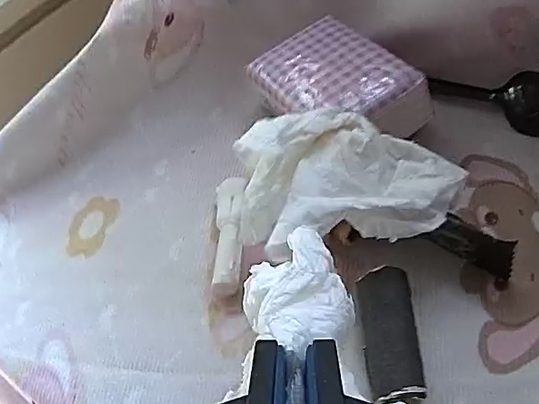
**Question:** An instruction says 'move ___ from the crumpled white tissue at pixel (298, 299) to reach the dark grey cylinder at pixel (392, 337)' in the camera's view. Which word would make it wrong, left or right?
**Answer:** left

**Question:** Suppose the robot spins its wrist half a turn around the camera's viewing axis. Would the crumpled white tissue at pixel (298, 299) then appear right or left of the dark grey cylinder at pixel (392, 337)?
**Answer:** right

